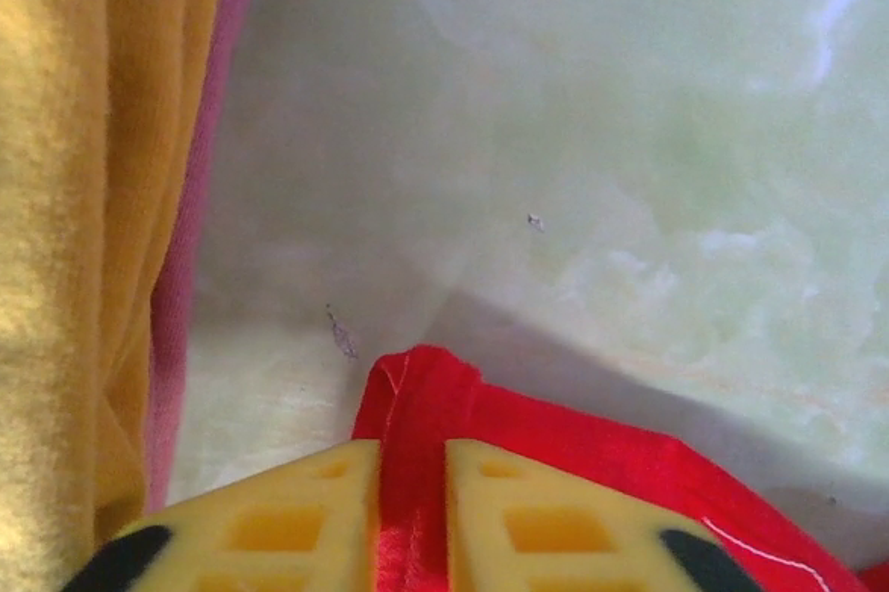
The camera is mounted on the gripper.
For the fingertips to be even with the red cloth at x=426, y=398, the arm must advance 0.006 m.
